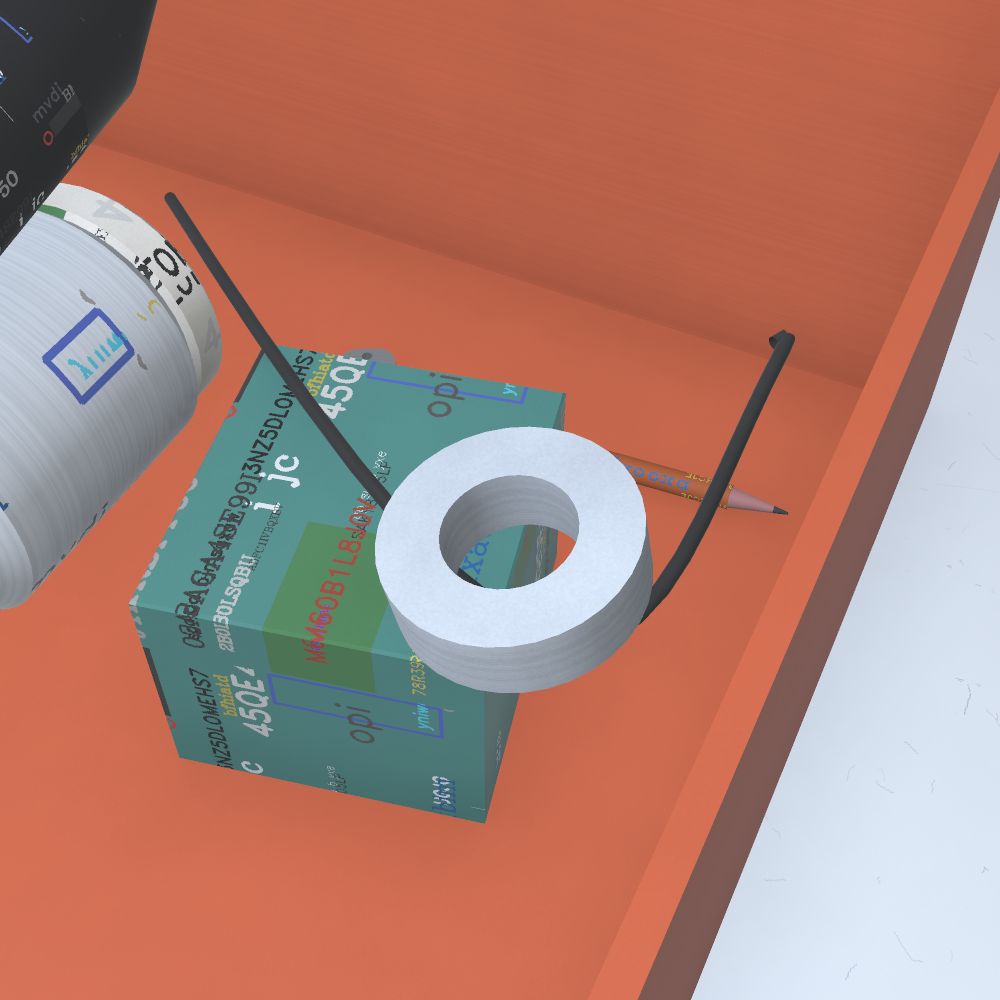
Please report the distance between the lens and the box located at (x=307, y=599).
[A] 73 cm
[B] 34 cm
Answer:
B
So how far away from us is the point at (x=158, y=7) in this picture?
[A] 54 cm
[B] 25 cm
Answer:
A
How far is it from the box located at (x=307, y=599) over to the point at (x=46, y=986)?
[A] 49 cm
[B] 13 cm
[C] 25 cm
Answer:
B
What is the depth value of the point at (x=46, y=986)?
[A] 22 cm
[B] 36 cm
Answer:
B
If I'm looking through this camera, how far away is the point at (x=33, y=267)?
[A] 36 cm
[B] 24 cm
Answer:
A
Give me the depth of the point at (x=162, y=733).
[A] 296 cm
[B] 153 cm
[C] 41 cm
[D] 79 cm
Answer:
C
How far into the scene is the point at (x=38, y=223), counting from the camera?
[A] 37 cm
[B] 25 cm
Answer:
A
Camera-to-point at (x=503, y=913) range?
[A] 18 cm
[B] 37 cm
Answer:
B
